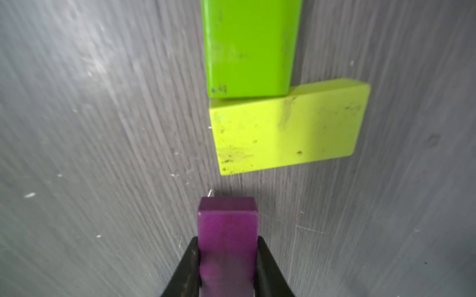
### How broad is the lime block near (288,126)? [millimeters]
~28 millimeters

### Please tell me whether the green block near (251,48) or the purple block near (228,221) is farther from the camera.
the purple block

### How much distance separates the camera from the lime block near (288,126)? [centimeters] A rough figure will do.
~6 centimeters

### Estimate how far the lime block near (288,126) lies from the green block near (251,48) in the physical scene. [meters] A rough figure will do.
~0.03 meters

